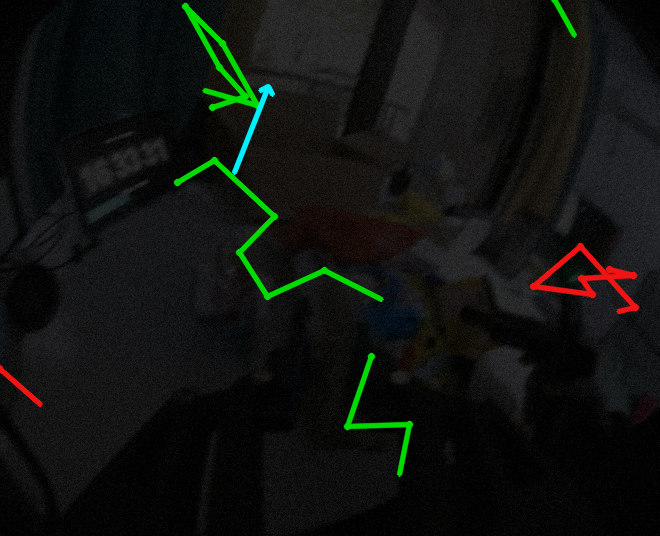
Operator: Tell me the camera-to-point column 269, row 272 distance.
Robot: 32.8 cm
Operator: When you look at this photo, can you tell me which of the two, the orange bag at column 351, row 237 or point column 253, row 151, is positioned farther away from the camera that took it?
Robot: point column 253, row 151
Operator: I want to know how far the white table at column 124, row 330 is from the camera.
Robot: 19.0 cm
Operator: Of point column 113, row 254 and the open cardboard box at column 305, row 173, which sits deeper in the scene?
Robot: the open cardboard box at column 305, row 173
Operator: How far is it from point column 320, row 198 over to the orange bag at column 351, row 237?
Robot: 19.8 cm
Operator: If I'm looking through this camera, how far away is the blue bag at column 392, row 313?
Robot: 20.5 cm
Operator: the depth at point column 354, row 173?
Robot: 41.9 cm
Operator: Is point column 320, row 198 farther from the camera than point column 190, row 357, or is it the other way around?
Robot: point column 320, row 198
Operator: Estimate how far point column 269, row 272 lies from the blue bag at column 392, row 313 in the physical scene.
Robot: 18.2 cm
